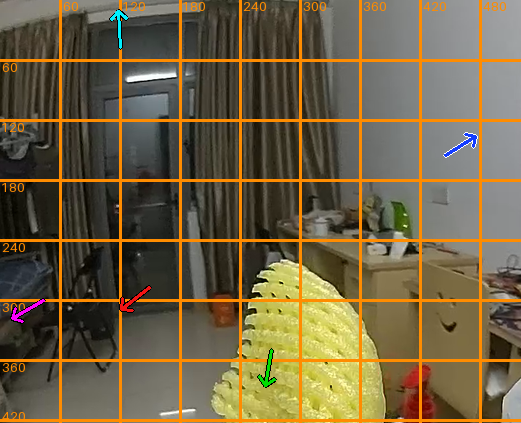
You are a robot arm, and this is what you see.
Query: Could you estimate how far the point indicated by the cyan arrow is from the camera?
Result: 3.60 metres
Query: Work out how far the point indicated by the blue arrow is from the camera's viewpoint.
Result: 1.94 metres
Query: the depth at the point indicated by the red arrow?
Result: 3.85 metres
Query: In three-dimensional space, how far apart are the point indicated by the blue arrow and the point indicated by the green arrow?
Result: 2.11 metres
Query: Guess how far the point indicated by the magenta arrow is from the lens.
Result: 2.53 metres
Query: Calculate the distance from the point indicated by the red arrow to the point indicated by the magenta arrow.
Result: 1.40 metres
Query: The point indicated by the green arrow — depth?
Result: 0.12 metres
